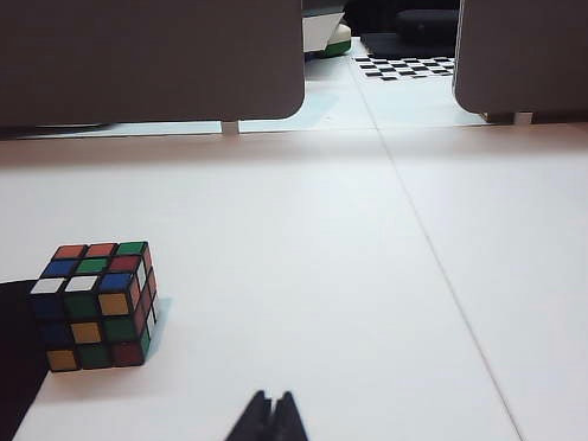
Q1. Using depth, how far is point (x=104, y=158) from point (x=266, y=436), in centimeters? No need to be exact.
A1. 62 cm

Q2. What's the spatial distance between point (x=436, y=384) and point (x=223, y=347), in centimeters? No need to be exact.
A2. 14 cm

Q3. If I'm looking through this camera, how far away is the cube, in centimeters? No need to be exact.
A3. 32 cm

